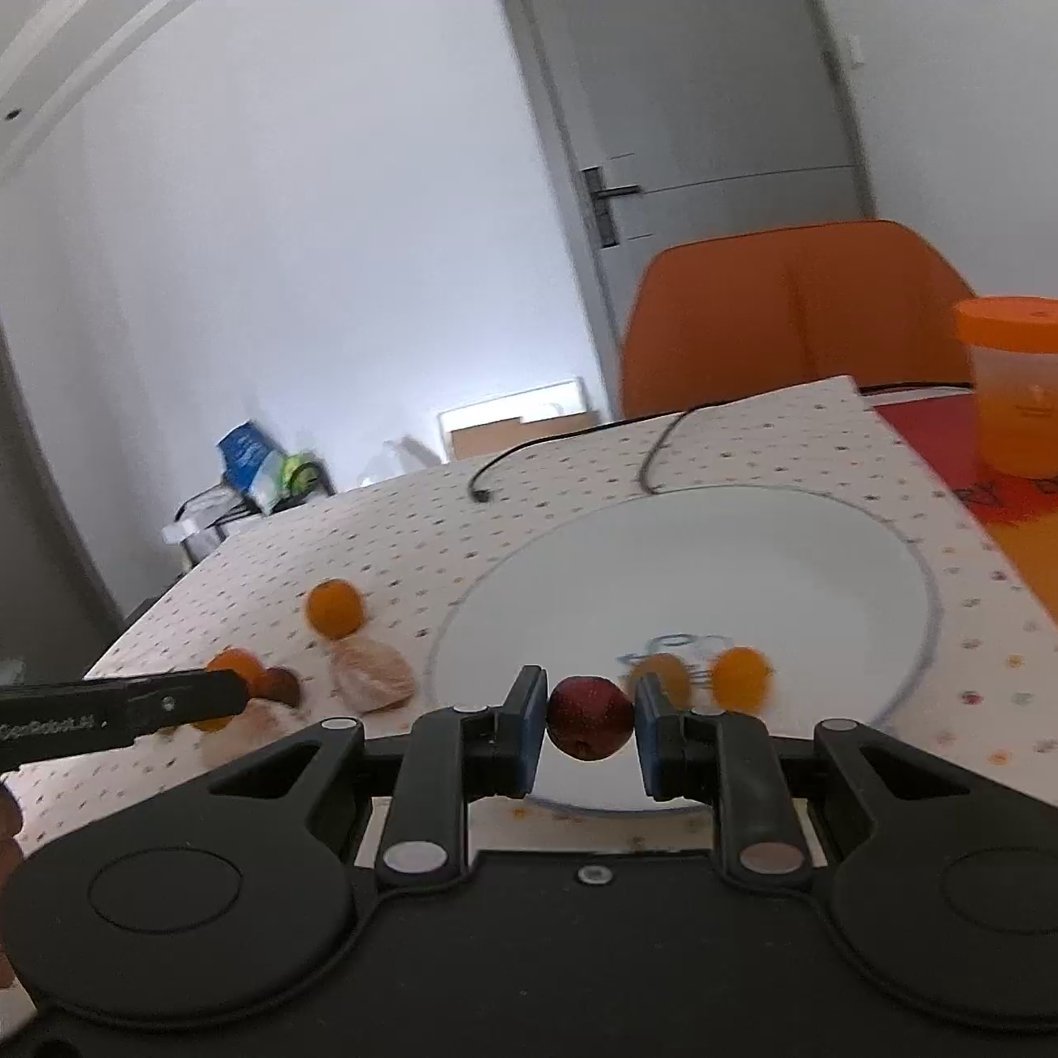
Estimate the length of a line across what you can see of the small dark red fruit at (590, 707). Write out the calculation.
True size ≈ 1.8 cm
Edge pixels: (590, 676), (590, 761)
Size in pixels = 761 − 676 = 85 px
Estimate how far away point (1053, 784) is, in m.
0.149
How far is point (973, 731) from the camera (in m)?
0.183
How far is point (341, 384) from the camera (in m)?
1.819
